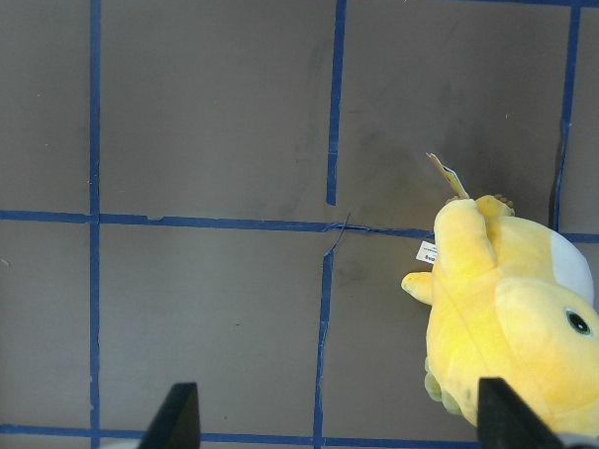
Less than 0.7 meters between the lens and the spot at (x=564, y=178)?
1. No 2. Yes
2

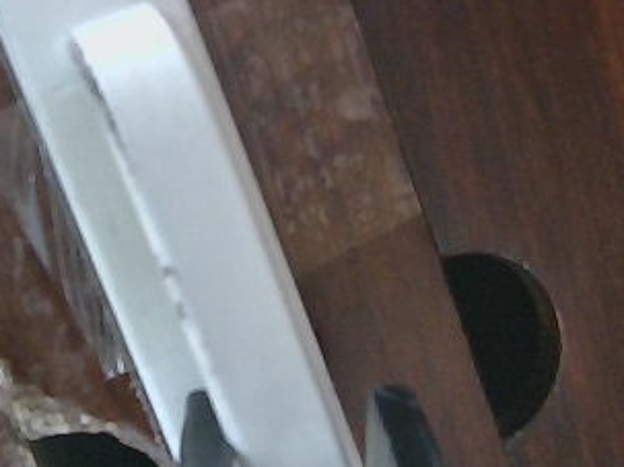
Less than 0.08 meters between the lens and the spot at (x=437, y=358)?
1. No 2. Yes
1

